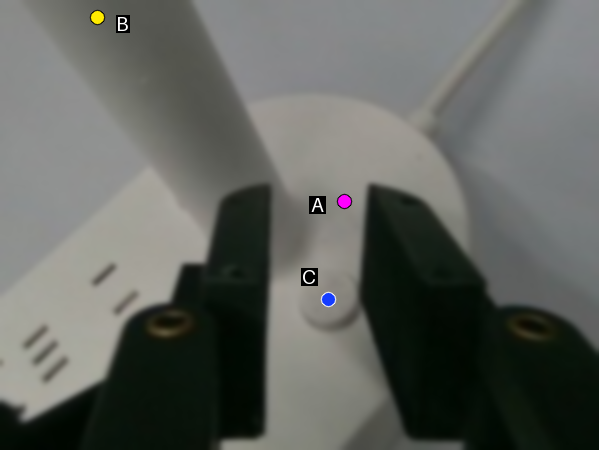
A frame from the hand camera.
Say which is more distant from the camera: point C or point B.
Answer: point C
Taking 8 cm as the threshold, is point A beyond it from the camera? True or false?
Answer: true
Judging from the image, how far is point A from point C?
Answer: 2.8 cm
